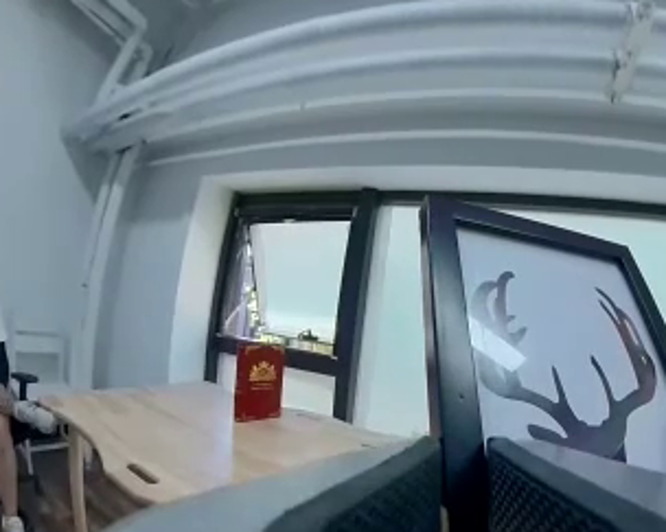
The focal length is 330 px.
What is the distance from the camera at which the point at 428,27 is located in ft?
2.712

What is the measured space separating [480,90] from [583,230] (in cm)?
79.5

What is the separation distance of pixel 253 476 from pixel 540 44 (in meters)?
1.422

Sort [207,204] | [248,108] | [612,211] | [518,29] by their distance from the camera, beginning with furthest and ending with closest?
[207,204]
[248,108]
[612,211]
[518,29]

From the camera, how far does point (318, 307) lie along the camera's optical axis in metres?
1.993

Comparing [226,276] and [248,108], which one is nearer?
[248,108]

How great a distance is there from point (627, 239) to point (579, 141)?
54.5 centimetres

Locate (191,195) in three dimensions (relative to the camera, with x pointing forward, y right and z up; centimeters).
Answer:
(196.4, -81.8, 39.2)

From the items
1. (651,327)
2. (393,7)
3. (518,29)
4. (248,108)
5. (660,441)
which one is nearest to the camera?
(660,441)

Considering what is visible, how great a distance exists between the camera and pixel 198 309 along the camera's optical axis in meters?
1.972

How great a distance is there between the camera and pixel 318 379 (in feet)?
5.551

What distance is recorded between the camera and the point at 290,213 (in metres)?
1.920

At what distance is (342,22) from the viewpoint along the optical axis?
37.01 inches

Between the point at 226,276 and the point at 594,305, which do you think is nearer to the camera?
the point at 594,305

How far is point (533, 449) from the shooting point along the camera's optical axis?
0.075m

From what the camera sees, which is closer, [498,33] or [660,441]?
[660,441]

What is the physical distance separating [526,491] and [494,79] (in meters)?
1.214

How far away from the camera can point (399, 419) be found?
1472 mm

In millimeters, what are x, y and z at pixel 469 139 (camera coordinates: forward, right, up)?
(1206, 520, 526)

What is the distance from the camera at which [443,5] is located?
778 millimetres

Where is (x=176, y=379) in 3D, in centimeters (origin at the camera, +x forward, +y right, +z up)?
(183.4, -88.5, -60.1)

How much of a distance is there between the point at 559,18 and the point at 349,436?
143.9 centimetres

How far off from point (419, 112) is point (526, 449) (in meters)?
1.479
